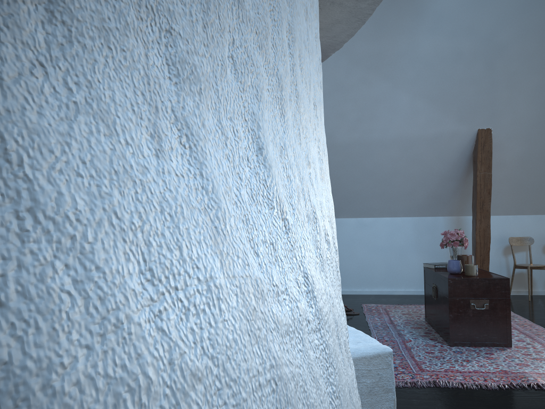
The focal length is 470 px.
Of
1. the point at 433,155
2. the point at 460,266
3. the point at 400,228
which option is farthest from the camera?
the point at 400,228

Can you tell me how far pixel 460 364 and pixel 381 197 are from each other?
2934 millimetres

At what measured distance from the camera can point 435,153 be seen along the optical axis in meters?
5.24

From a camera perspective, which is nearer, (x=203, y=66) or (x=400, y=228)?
(x=203, y=66)

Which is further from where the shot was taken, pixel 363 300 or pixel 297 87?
pixel 363 300

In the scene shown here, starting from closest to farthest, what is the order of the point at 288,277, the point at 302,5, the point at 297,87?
the point at 288,277 → the point at 297,87 → the point at 302,5

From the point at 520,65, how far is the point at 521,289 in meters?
2.67

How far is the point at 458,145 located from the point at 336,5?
4.56 metres

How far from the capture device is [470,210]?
18.7 ft

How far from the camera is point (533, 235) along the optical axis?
565 centimetres

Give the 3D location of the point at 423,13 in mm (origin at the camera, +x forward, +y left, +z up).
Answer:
(4332, -1385, 1756)

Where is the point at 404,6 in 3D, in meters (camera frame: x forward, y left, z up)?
(4.31, -1.21, 1.81)

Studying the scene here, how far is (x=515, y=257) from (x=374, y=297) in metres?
1.76

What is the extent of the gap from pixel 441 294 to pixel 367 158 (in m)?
2.12

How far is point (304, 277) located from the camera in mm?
321

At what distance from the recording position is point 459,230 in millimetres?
4073

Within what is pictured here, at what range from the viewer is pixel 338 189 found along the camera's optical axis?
567cm

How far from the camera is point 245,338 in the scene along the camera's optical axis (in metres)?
0.20

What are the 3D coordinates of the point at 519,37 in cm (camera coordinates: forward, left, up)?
(439, -230, 156)

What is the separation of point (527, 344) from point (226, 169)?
3.81 metres

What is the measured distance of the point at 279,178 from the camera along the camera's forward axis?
1.05 feet

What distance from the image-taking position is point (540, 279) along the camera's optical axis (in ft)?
18.4

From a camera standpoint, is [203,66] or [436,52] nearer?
[203,66]
